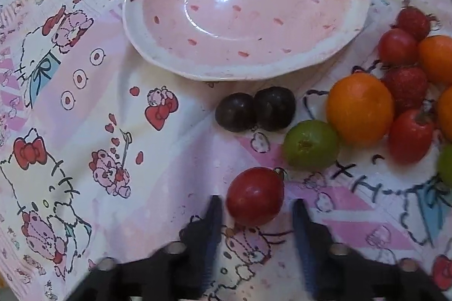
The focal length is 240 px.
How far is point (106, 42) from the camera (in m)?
0.147
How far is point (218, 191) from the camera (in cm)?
13.6
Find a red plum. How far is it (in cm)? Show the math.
Pixel: (254, 195)
Endpoints: (225, 197), (284, 197)
Size in the image = 284 - 225 = 59 px
Physical size ≈ 2.9 cm
Depth = focal length × physical size / size in the image = 240 × 2.9 / 59 = 11.8 cm
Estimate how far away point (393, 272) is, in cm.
6.1
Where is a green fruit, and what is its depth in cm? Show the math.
Pixel: (311, 144)
Endpoints: (283, 140), (339, 150)
Size in the image = √((339 - 283)² + (150 - 140)²) = 57 px
Physical size ≈ 3.2 cm
Depth = focal length × physical size / size in the image = 240 × 3.2 / 57 = 13.5 cm
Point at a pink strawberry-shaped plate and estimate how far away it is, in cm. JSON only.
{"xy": [148, 29], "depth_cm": 14.7}
